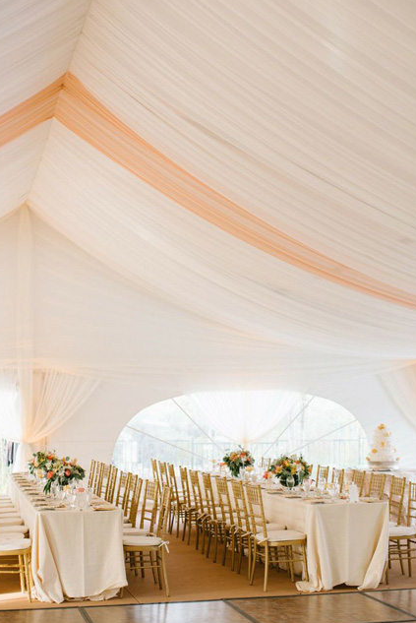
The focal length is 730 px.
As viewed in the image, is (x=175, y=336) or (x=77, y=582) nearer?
(x=77, y=582)

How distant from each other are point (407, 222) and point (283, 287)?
2.95m

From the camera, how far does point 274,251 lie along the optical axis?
686 centimetres

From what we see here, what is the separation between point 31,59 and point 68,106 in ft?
4.97

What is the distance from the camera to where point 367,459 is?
459 inches

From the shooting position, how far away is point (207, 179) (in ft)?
19.8

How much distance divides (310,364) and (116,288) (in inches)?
143

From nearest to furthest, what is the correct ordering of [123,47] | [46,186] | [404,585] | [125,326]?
[123,47] → [404,585] → [46,186] → [125,326]

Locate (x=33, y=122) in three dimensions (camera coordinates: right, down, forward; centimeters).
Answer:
(-158, -172, 662)

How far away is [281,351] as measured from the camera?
38.8 feet

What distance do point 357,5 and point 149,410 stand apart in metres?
11.8

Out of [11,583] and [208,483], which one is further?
[208,483]

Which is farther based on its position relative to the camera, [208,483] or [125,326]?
[125,326]

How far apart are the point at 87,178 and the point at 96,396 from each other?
5696 mm

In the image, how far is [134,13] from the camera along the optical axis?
15.7ft

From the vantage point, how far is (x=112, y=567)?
20.1ft

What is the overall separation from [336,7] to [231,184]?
2.29m

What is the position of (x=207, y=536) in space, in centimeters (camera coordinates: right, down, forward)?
(-1, 300, 979)

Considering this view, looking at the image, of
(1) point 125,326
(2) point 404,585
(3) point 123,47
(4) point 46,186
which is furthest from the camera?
(1) point 125,326

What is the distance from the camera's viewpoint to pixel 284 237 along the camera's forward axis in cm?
641

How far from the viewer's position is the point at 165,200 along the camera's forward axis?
275 inches

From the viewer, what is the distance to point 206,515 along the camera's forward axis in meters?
8.92

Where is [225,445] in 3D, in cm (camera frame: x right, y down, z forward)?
(34, 260, 1428)
